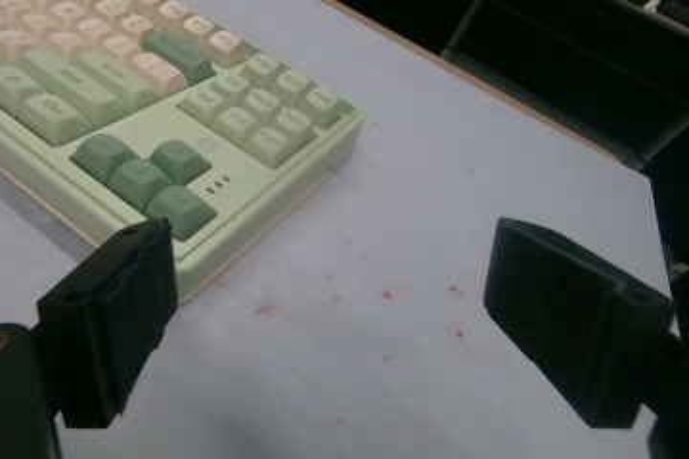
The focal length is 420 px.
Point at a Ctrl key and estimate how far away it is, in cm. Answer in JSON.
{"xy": [48, 117], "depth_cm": 15.8}
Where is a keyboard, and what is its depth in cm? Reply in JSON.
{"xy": [144, 119], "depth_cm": 18.2}
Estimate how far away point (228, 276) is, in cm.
16.9
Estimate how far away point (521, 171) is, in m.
0.32
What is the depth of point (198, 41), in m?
0.23
